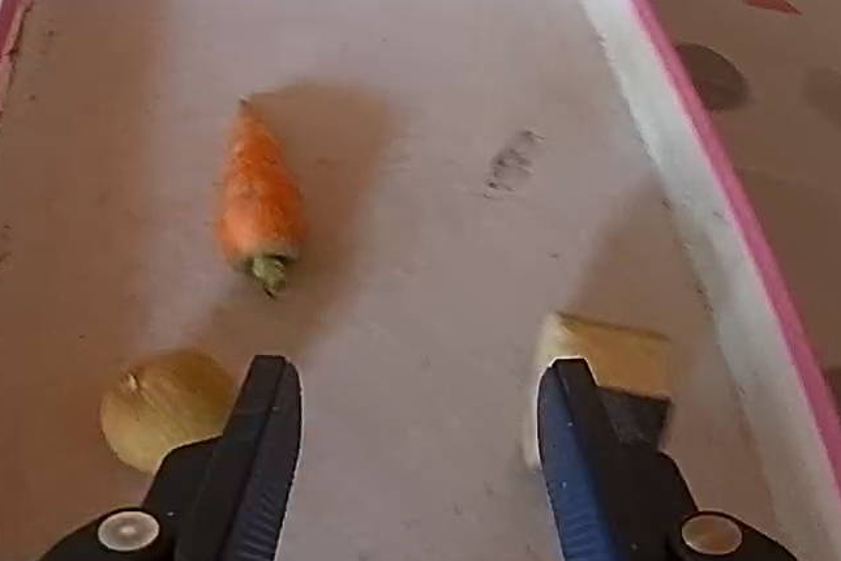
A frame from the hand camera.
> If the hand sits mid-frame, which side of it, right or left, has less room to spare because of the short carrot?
Left
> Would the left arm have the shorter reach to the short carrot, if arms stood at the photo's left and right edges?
Yes
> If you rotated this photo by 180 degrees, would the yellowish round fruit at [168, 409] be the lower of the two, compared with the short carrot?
No
